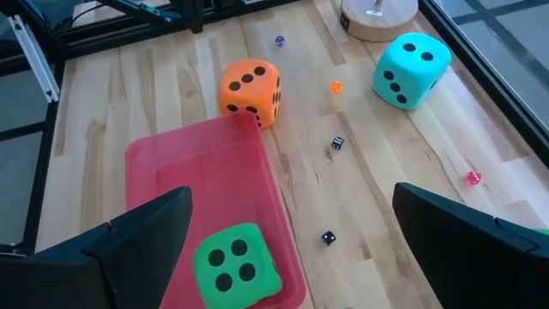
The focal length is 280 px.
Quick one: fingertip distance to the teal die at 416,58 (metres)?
0.372

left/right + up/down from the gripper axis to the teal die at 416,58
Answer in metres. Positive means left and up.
[-0.191, +0.044]

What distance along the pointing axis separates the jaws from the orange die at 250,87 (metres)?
0.308

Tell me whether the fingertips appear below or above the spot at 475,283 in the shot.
above

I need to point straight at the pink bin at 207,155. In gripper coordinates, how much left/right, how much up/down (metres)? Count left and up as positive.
[+0.114, -0.102]

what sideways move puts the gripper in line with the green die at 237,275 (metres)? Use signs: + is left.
+0.046

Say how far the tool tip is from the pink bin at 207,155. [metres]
0.351

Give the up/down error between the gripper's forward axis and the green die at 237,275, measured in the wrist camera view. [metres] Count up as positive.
-0.158

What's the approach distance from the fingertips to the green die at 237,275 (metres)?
0.124

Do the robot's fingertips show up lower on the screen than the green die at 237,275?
no

